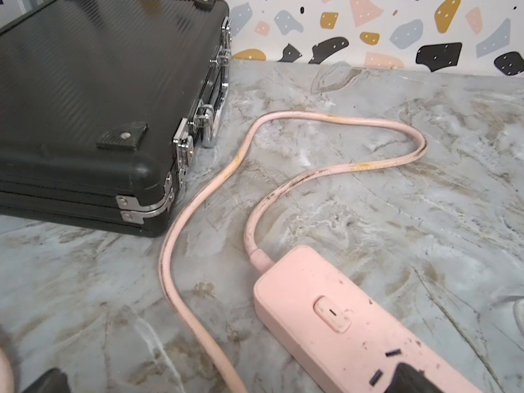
the pink power strip distance along gripper axis (metres)	0.046
the pink power strip left/right of gripper	right
